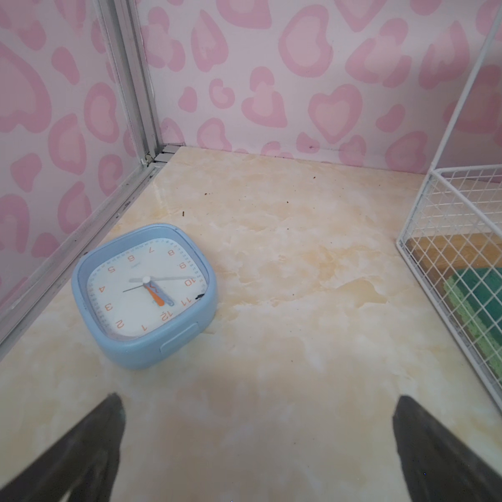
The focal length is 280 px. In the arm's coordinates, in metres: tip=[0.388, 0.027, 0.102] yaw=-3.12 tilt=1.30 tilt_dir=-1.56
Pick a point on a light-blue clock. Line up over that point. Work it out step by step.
Light-blue clock: pixel (144, 295)
Where the gripper would land: (254, 476)
Gap right in the image ≈ -0.080 m
Gap up in the image ≈ 0.090 m
Image right, in the arm's axes = (cos(yaw), sin(yaw)) = (cos(-3.12), sin(-3.12)) = (-1.000, -0.022)
Image up, in the arm's axes = (-sin(yaw), cos(yaw)) = (0.022, -1.000)
Move = gap right * image right + gap up * image up = -0.080 * (-1.000, -0.022) + 0.090 * (0.022, -1.000) = (0.082, -0.088) m
Goal = tip + move = (0.388, 0.027) + (0.082, -0.088) = (0.470, -0.061) m
Length of the move = sqrt(0.082^2 + (-0.088)^2) = 0.120 m
Already lined up (within 0.02 m)? 0.120 >= 0.02, so no
